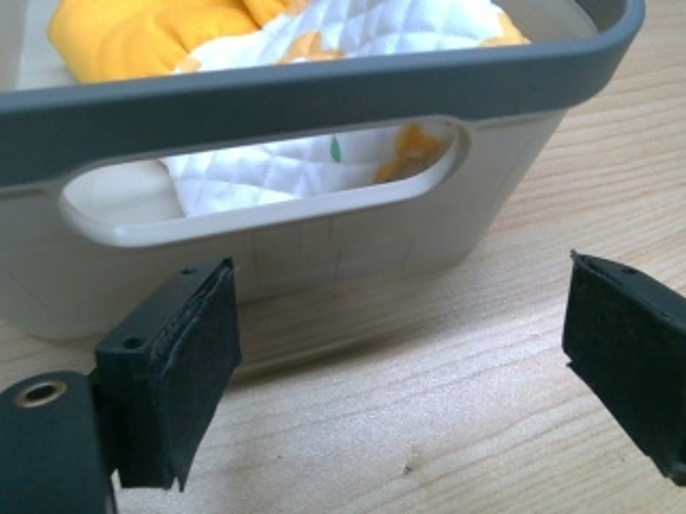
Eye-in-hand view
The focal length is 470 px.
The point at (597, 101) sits 9 inches from the camera.
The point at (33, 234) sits 4 inches from the camera.
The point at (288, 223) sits 4 inches from the camera.
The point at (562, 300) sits 7 inches from the camera.
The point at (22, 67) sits 8 inches from the camera.
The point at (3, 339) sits 6 inches from the camera.
